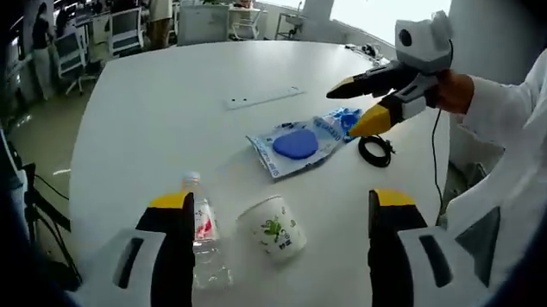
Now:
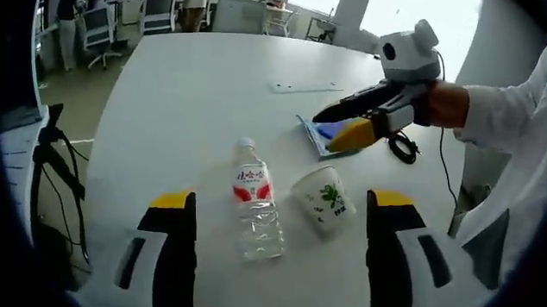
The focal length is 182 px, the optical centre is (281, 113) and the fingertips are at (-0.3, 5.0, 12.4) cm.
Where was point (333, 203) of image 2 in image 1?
[276, 238]
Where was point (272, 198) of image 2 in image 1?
[214, 235]
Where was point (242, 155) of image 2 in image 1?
[188, 189]
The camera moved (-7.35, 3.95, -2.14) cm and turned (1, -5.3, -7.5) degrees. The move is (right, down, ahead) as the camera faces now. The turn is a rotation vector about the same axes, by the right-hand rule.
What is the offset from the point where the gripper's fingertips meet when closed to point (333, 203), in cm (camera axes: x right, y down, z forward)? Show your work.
Match in image 1: (276, 238)
Lens distortion: too large to triangulate
Depth ≈ 20.3 cm
Right of the camera ≈ 6.6 cm
Down from the camera ≈ 11.4 cm
From the fingertips = (right, down, depth) − fingertips = (6.6, 11.4, 20.3) − (-0.3, 5.0, 12.4) = (6.9, 6.4, 7.9) cm
Between the fingers? no
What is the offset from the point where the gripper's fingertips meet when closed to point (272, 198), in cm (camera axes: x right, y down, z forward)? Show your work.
Match in image 1: (214, 235)
Lens distortion: too large to triangulate
Depth ≈ 19.9 cm
Right of the camera ≈ -1.1 cm
Down from the camera ≈ 10.1 cm
From the fingertips = (right, down, depth) − fingertips = (-1.1, 10.1, 19.9) − (-0.3, 5.0, 12.4) = (-0.8, 5.1, 7.5) cm
Between the fingers? no
